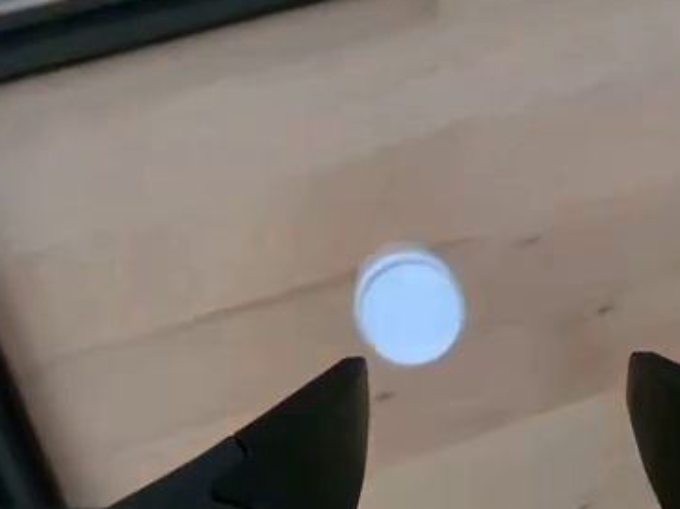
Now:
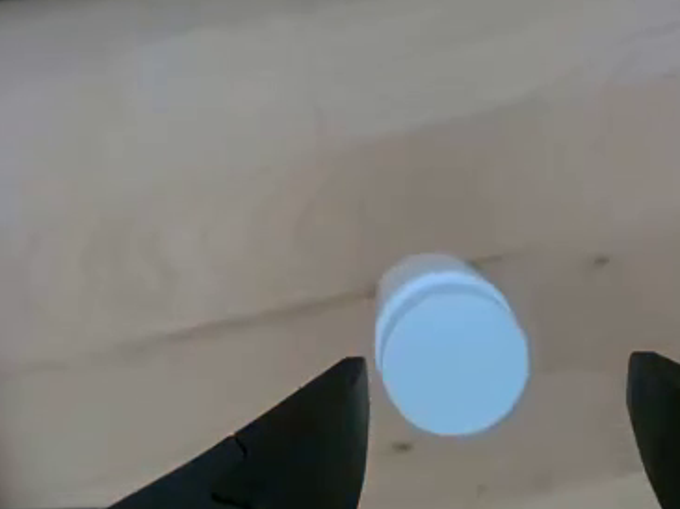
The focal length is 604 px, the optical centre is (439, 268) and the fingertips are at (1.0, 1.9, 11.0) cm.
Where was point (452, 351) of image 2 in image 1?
[407, 305]
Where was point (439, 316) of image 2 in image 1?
[396, 284]
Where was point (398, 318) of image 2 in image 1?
[368, 288]
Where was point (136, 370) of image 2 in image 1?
[175, 347]
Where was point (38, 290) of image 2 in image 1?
[96, 291]
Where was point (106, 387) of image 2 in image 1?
[153, 362]
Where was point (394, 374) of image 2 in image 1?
[369, 323]
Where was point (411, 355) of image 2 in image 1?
[380, 310]
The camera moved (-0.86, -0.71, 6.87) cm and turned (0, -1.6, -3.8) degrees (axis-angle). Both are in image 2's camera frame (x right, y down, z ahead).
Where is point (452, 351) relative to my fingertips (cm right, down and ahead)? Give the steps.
Same point in image 1: (407, 305)
Lens distortion: small
Without the rotation = (407, 305) rotated by (0, 1.6, 3.8) degrees = (422, 303)
Disparity in y = 303 − 351 = -48 px
Pixels from centre = 303 − 268 = 35 px
Depth = (focal length × move down − pixels from centre × move ahead) / disparity = (604 × (-0.71) − 35 × 6.87) / (-48) = (-428.84 − 240.45) / (-48) = -669.29 / (-48) = 13.9 cm
Right of the camera = (x − centre x) × depth / focal length = (452 − 439) × 13.9 / 604 = 0.3 cm
Down from the camera = (y − centre y) × depth / focal length = (351 − 268) × 13.9 / 604 = 1.9 cm
From the fingertips = (right, down, depth) − fingertips = (0.3, 1.9, 13.9) − (1.0, 1.9, 11.0) = (-0.7, 0.0, 2.9) cm
Between the fingers? no
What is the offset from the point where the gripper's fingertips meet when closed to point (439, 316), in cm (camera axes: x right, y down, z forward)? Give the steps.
Same point in image 1: (396, 284)
Lens distortion: small
Without the rotation = (396, 284) rotated by (0, 1.6, 3.8) degrees = (412, 282)
Disparity in y = 282 − 316 = -34 px
Pixels from centre = 282 − 268 = 14 px
Depth = (focal length × move down − pixels from centre × move ahead) / disparity = (604 × (-0.71) − 14 × 6.87) / (-34) = (-428.84 − 96.18) / (-34) = -525.02 / (-34) = 15.4 cm
Right of the camera = (x − centre x) × depth / focal length = (439 − 439) × 15.4 / 604 = 0.0 cm
Down from the camera = (y − centre y) × depth / focal length = (316 − 268) × 15.4 / 604 = 1.2 cm
From the fingertips = (right, down, depth) − fingertips = (0.0, 1.2, 15.4) − (1.0, 1.9, 11.0) = (-1.0, -0.7, 4.4) cm
Between the fingers? no
